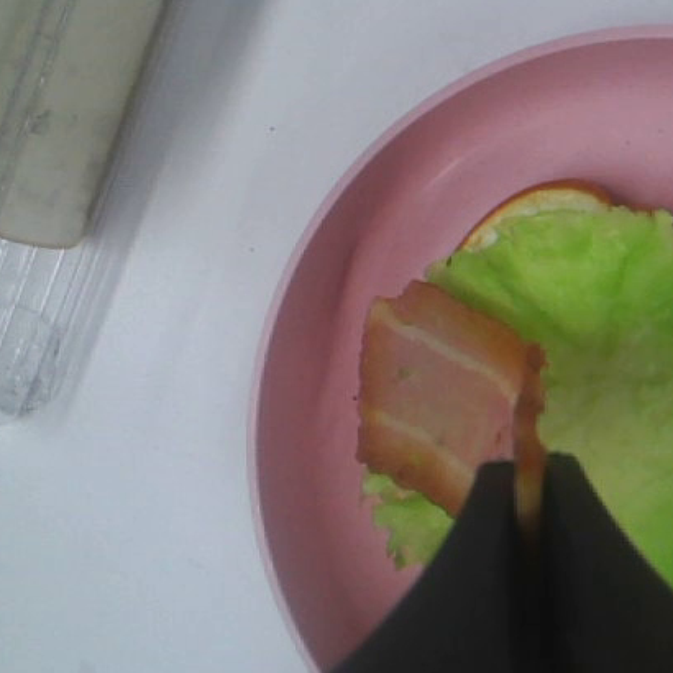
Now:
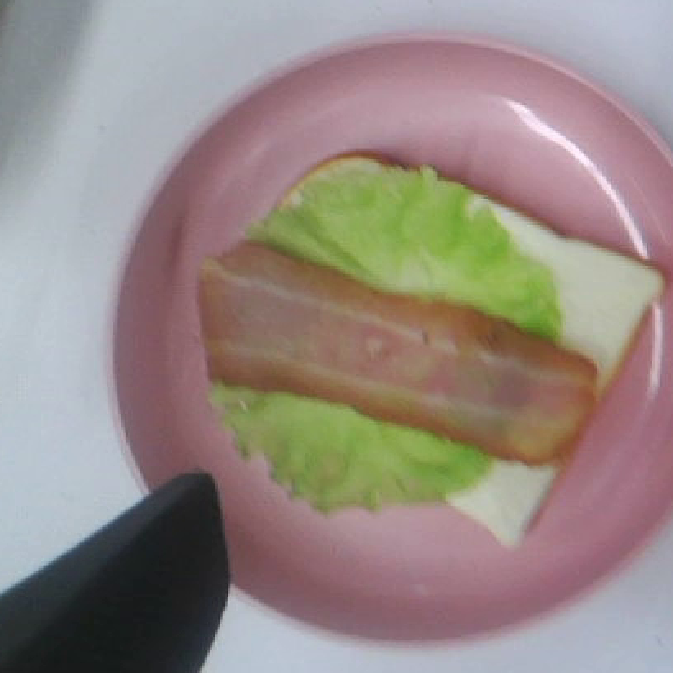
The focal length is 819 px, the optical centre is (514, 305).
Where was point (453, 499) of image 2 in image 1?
hidden
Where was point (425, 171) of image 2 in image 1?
[660, 216]
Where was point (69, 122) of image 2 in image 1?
[237, 118]
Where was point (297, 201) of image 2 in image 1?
[490, 239]
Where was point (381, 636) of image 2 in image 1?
out of view
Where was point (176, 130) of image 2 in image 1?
[353, 136]
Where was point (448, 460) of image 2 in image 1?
hidden
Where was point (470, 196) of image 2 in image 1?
out of view
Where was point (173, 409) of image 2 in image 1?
[316, 485]
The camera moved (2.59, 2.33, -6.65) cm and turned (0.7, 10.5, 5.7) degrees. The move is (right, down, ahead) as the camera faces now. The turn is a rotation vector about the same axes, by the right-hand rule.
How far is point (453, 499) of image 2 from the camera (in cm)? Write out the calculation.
Same point in image 1: hidden, so can't triangulate
Depth: about 27.2 cm
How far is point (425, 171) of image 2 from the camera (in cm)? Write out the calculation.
Same point in image 1: (660, 216)
Lens distortion: small
With the camera's turn undone = (660, 216) rotated by (-0.7, -10.5, -5.7) degrees = (500, 221)
Disparity in x = 500 - 425 = 75 px
Pixels from centre = 500 - 514 = -14 px
Depth = (focal length * move right - pixels from centre * move ahead) / disparity = (819 * 2.59 - (-14) * (-6.65)) / 75 = (2121.21 - 93.1) / 75 = 2028.11 / 75 = 27.0 cm
